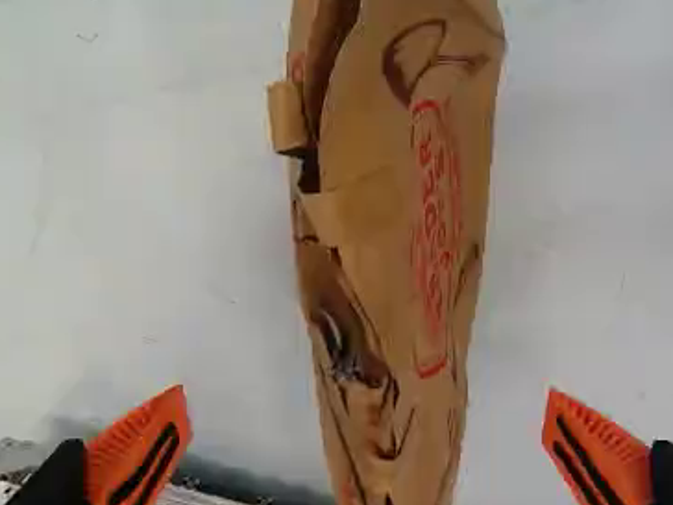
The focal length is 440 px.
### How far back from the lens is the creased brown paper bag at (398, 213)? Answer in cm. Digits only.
19.2

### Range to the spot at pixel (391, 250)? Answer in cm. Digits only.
18.3

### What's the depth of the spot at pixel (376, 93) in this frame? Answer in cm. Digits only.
17.7

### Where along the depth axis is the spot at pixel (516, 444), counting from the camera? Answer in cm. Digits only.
55.2

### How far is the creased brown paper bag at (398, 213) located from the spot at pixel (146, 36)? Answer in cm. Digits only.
38.4

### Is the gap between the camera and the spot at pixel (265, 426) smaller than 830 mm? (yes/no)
Yes.

